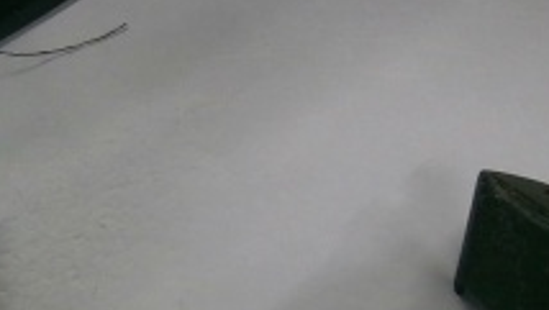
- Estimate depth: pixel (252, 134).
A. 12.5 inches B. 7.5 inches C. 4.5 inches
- C
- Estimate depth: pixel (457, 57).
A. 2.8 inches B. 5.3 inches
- B
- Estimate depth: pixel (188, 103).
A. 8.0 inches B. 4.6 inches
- B
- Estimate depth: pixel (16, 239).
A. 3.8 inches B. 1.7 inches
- A
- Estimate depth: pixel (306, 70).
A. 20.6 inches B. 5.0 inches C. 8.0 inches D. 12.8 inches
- B
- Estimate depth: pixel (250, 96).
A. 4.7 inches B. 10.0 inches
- A
